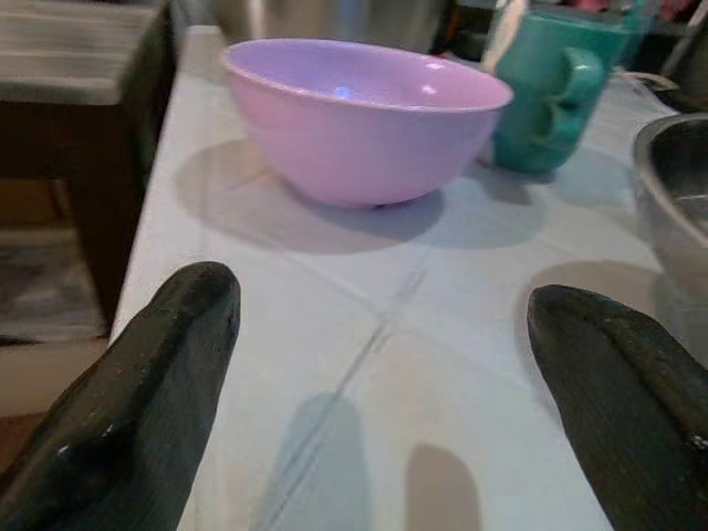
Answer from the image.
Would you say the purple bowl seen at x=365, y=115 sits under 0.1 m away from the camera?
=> No.
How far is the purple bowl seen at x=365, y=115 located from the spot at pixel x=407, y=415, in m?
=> 0.109
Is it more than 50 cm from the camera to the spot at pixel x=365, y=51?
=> No.
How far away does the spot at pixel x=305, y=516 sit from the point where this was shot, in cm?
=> 11.3
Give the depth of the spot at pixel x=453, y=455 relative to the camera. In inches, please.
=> 5.2
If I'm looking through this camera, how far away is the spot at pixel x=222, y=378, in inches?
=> 3.5
